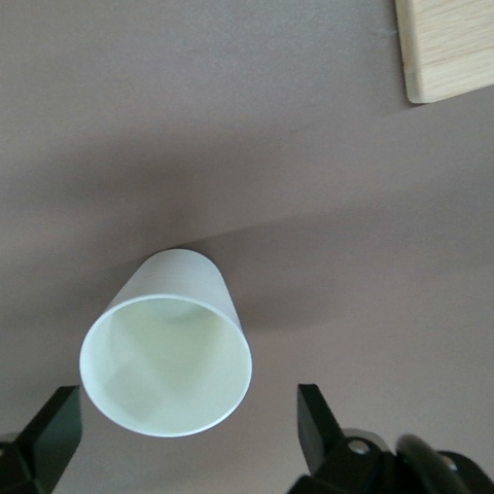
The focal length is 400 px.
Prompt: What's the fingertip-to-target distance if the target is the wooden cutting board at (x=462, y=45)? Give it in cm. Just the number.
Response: 20.7

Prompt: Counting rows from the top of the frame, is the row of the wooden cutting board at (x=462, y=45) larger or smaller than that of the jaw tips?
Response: Smaller.

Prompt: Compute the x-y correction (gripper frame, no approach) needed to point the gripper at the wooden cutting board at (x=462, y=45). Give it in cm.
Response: right 13.1, then up 15.4

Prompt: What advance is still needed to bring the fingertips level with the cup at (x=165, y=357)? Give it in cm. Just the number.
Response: 6.2

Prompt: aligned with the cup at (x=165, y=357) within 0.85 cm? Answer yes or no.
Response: No.

